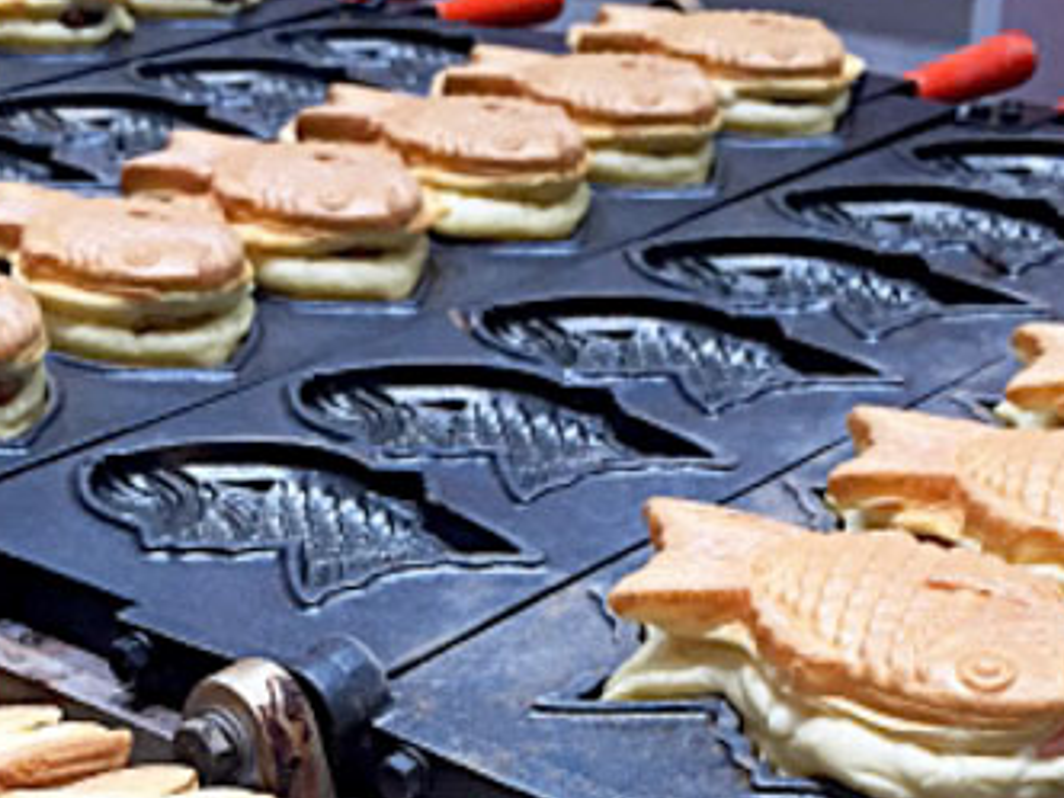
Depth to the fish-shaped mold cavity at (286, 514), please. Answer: 100.3 cm.
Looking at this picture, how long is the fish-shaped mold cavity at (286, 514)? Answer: 13.7 cm.
